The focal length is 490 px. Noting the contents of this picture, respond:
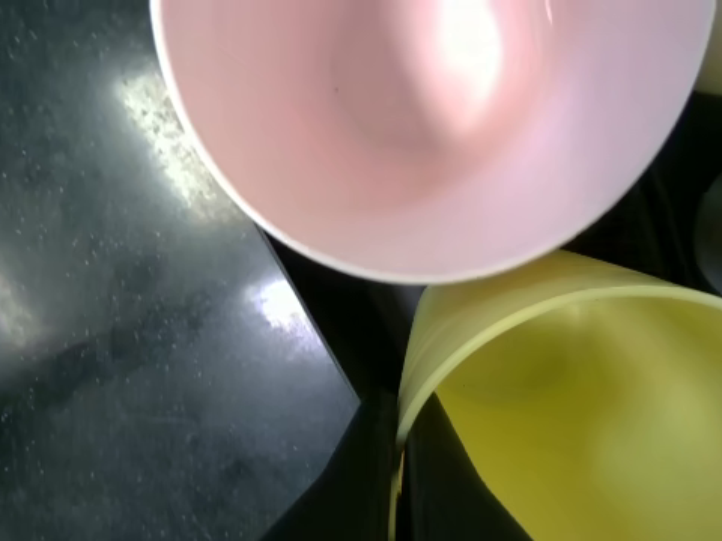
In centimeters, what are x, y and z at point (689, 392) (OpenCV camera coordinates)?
(7.5, 2.8, 10.8)

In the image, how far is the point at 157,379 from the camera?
180mm

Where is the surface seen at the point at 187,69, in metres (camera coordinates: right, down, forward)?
(-0.025, -0.029, 0.070)

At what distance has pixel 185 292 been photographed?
170 millimetres

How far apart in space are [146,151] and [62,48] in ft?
0.124

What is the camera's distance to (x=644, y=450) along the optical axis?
0.116 metres

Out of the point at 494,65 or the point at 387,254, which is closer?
the point at 387,254

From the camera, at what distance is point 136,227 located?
0.539 ft

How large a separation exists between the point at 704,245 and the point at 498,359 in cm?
7.3

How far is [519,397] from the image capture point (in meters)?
0.154

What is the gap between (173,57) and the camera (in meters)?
0.067

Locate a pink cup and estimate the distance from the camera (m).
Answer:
(429, 120), 0.138 m

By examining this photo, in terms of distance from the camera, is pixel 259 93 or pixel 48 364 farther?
pixel 48 364

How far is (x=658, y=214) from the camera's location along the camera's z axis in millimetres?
152

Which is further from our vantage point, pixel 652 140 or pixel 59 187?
pixel 59 187

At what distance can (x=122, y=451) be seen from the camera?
0.188 m

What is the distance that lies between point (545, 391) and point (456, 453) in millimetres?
92

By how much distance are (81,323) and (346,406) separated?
3.90 inches
